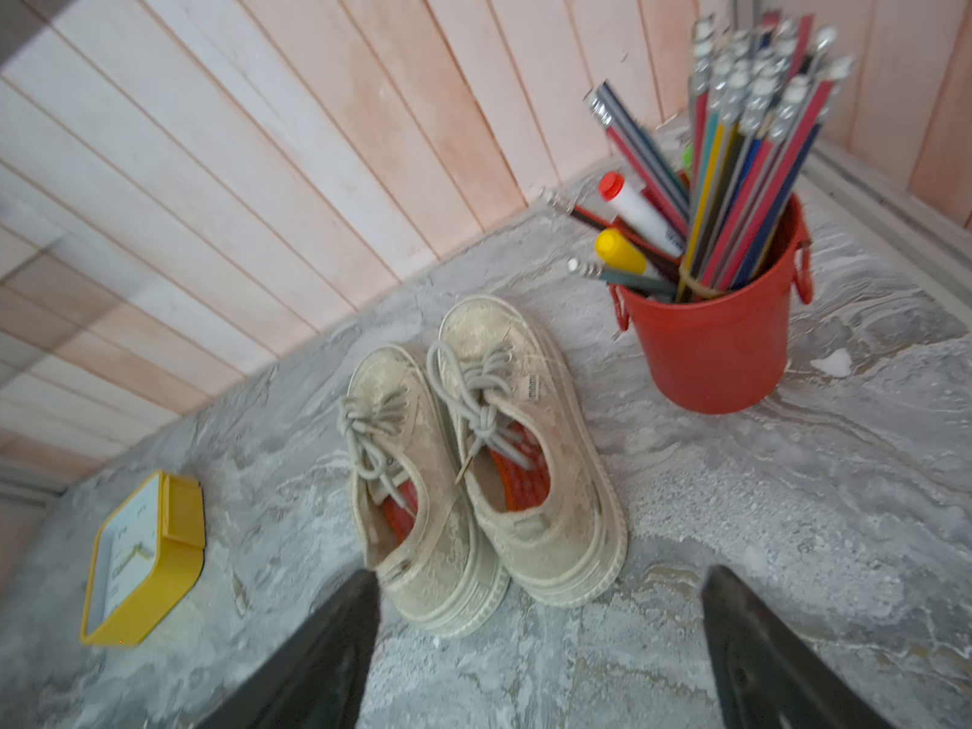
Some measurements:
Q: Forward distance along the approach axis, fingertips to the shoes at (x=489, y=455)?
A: Around 144 millimeters forward.
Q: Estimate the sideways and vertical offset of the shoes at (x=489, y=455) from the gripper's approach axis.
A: Shift 36 millimeters left and 80 millimeters down.
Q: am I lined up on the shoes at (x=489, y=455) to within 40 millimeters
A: No
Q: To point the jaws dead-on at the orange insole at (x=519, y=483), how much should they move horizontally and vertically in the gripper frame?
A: Move 16 millimeters left and 89 millimeters down.
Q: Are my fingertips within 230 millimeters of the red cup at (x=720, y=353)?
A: Yes
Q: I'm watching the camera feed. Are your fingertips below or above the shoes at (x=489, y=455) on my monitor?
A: The fingertips appear below the shoes at (x=489, y=455) in the 2D image.
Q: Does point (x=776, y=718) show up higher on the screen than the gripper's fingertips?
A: No.
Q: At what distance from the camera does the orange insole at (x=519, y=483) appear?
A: I'd say 253 millimeters.
